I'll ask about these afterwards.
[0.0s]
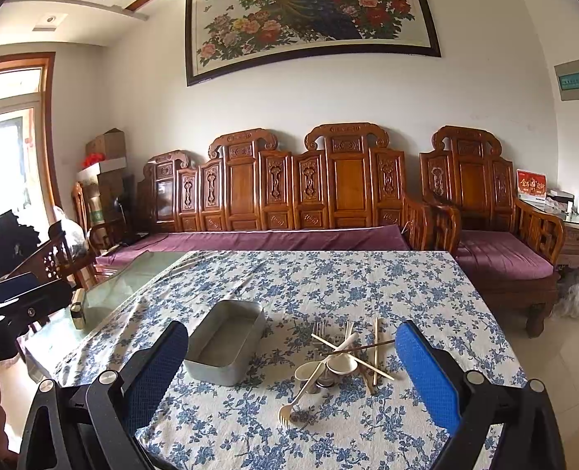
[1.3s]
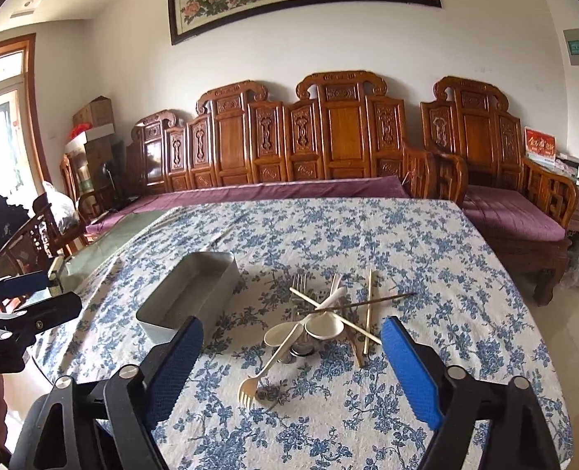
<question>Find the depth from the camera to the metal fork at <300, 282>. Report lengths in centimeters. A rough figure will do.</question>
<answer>47 cm</answer>
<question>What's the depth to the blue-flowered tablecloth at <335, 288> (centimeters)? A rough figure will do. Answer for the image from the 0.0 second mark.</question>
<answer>68 cm</answer>
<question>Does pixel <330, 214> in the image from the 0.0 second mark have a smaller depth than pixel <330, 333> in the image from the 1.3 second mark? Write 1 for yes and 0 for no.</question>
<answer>0</answer>
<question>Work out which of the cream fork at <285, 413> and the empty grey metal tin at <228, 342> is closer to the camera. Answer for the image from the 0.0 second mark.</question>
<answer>The cream fork</answer>
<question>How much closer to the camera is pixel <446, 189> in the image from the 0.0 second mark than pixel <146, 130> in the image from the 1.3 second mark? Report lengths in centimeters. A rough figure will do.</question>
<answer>36 cm</answer>
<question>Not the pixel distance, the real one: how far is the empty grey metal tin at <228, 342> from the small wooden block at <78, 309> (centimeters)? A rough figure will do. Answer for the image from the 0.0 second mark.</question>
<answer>51 cm</answer>
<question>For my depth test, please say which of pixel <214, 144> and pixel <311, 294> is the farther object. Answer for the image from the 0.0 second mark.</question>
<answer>Pixel <214, 144></answer>
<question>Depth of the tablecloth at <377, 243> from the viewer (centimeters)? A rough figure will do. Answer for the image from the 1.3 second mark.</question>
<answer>55 cm</answer>
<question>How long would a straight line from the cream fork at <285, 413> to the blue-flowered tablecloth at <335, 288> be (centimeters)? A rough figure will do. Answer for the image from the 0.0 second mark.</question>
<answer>40 cm</answer>
